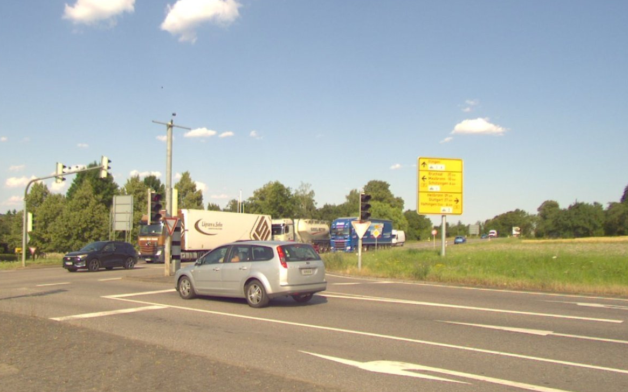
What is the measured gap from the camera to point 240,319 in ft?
34.0

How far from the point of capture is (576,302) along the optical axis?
1370 centimetres

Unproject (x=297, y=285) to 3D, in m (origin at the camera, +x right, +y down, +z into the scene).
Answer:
(-0.36, 1.88, 11.59)

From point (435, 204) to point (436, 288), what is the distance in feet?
26.5

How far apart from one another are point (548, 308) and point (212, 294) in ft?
24.6

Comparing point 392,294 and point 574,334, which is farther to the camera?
point 392,294

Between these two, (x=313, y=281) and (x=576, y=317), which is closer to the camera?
(x=576, y=317)

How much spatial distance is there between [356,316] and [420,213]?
14.5 m

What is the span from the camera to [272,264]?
11.7 m

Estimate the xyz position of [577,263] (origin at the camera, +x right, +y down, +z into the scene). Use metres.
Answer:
(8.53, 2.19, 19.05)

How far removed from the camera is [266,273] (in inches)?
460

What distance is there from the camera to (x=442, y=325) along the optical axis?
31.9 feet

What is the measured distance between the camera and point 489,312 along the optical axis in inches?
453

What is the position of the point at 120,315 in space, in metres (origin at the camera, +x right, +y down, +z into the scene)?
(-4.02, 2.40, 10.63)

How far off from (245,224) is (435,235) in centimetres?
3058

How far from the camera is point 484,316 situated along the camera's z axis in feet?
35.7

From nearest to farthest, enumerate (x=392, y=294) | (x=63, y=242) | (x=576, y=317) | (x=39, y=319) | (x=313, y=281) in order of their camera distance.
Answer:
(x=39, y=319)
(x=576, y=317)
(x=313, y=281)
(x=392, y=294)
(x=63, y=242)

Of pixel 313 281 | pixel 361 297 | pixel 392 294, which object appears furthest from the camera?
pixel 392 294

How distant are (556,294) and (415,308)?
5.43 meters

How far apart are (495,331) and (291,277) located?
4.23 meters

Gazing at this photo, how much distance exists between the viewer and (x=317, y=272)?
40.1 ft

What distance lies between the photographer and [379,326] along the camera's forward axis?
9682mm

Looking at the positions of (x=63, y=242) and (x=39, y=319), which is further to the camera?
(x=63, y=242)
